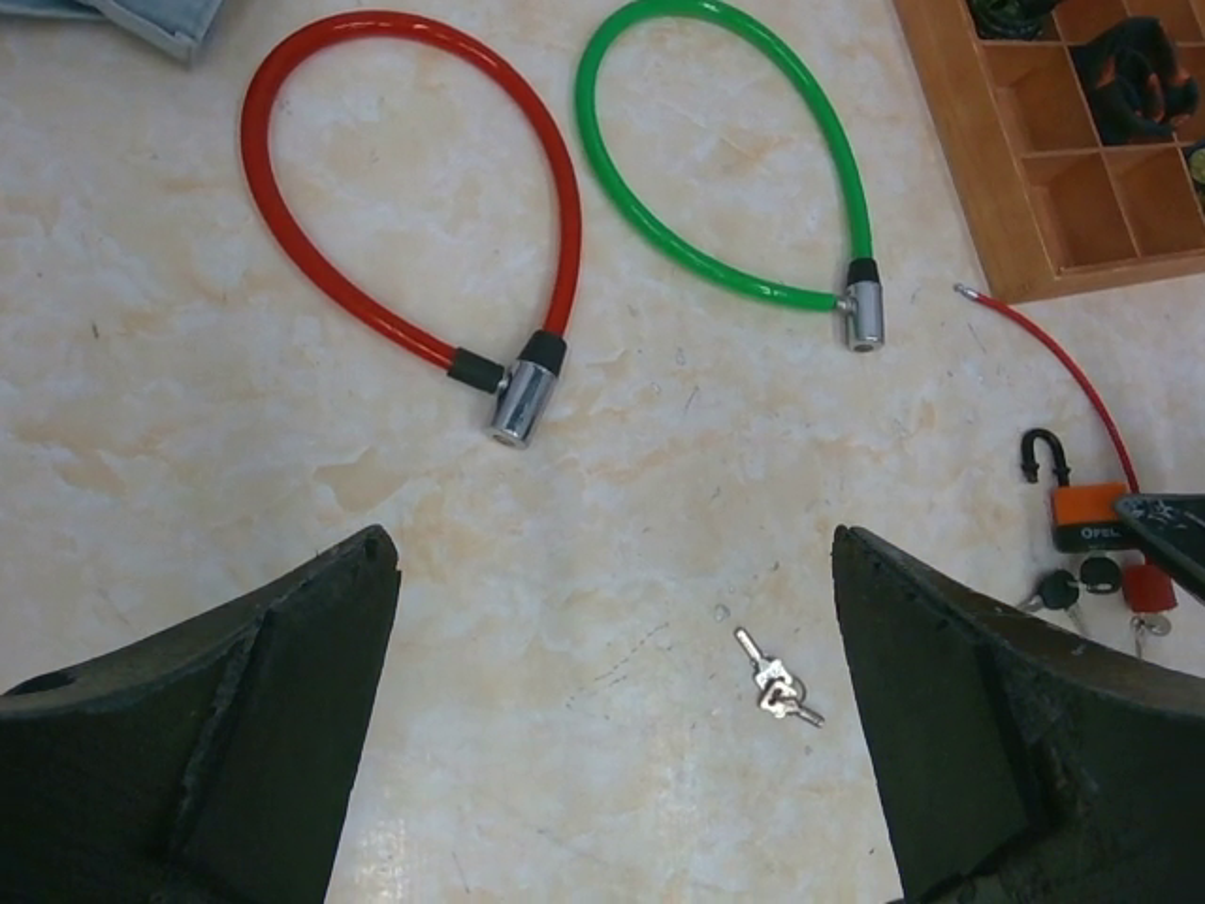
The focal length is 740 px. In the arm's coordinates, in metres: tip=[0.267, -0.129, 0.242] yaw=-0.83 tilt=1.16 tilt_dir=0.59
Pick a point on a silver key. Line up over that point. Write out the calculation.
Silver key: at (784, 695)
Spot straight below the gripper: (474, 609)
Gap right in the picture ≈ 0.169 m
Gap up in the picture ≈ -0.043 m
Picture right, in the arm's axes = (cos(yaw), sin(yaw)) = (cos(-0.83), sin(-0.83)) = (0.675, -0.738)
Picture up, in the arm's axes = (-sin(yaw), cos(yaw)) = (0.738, 0.675)
Move = gap right × picture right + gap up × picture up = 0.169 × (0.675, -0.738) + (-0.043) × (0.738, 0.675) = (0.082, -0.154) m
New position = tip + move = (0.267, -0.129) + (0.082, -0.154) = (0.349, -0.283) m
Length of the move = √(0.082² + (-0.154)²) = 0.174 m
Lined up before moving (within 0.02 m)? 0.174 ≥ 0.02, so no
